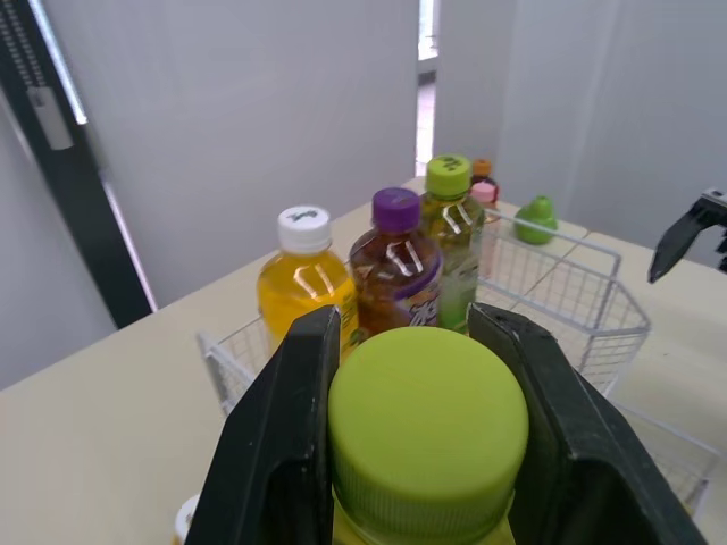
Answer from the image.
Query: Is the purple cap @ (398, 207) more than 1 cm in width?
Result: yep
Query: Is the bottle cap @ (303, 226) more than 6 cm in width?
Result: nope
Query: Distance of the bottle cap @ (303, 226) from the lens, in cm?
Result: It's about 24.5 cm away.
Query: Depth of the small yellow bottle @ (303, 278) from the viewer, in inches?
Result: I'd estimate 10.1 in.
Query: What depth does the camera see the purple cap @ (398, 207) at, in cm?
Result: The purple cap @ (398, 207) sits about 26.8 cm away.
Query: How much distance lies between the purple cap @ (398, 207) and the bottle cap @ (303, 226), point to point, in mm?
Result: About 59 mm.
